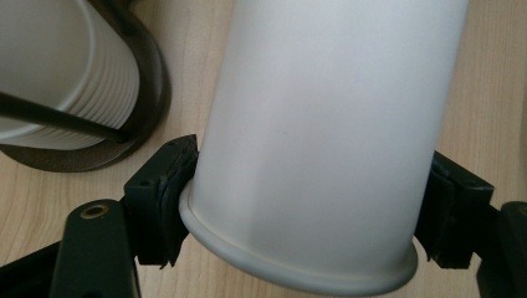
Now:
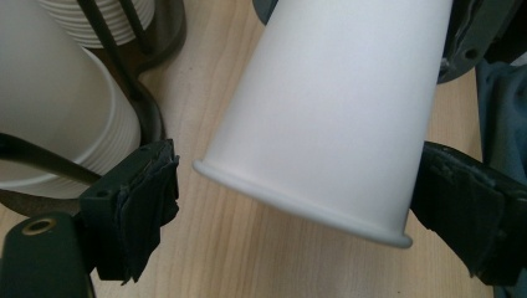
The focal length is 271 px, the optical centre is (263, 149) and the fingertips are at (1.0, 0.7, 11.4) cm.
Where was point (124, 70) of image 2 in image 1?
[110, 1]
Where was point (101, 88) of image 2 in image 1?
[79, 25]
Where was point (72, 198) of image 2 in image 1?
[76, 148]
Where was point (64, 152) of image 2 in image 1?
[43, 98]
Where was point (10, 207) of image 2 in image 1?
[20, 161]
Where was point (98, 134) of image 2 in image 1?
[82, 75]
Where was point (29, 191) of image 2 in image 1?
[29, 144]
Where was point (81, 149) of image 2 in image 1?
[63, 94]
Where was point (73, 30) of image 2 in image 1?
out of view
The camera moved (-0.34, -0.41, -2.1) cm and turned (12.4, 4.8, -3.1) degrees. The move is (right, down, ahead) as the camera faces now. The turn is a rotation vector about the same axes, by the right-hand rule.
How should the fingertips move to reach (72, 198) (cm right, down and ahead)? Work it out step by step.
Same point in image 1: (76, 148)
Lens distortion: small
With the camera's turn undone = (76, 148) rotated by (-12.4, -4.8, 3.1) degrees = (35, 198)
Shift in x = 35 − 72 = -37 px
Pixels from centre = 35 − 263 = -228 px
Depth = (focal length × move right − pixels from centre × move ahead) / shift = (271 × (-0.34) − (-228) × (-2.1)) / (-37) = (-92.14 − 478.8) / (-37) = -570.94 / (-37) = 15.4 cm
Right of the camera = (x − centre x) × depth / focal length = (72 − 263) × 15.4 / 271 = -10.9 cm
Down from the camera = (y − centre y) × depth / focal length = (198 − 149) × 15.4 / 271 = 2.8 cm
Offset = (right, down, depth) − fingertips = (-10.9, 2.8, 15.4) − (1.0, 0.7, 11.4) = (-11.9, 2.1, 4.0) cm
Between the fingers? no
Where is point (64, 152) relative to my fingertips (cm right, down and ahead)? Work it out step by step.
Same point in image 1: (43, 98)
Lens distortion: small
With the camera's turn undone = (43, 98) rotated by (-12.4, -4.8, 3.1) degrees = (10, 143)
Shift in x = 10 − 64 = -54 px
Pixels from centre = 10 − 263 = -253 px
Depth = (focal length × move right − pixels from centre × move ahead) / shift = (271 × (-0.34) − (-253) × (-2.1)) / (-54) = (-92.14 − 531.3) / (-54) = -623.44 / (-54) = 11.5 cm
Right of the camera ≈ -8.6 cm
Down from the camera ≈ 0.1 cm
Offset = (right, down, depth) − fingertips = (-8.6, 0.1, 11.5) − (1.0, 0.7, 11.4) = (-9.6, -0.6, 0.1) cm
Between the fingers? no
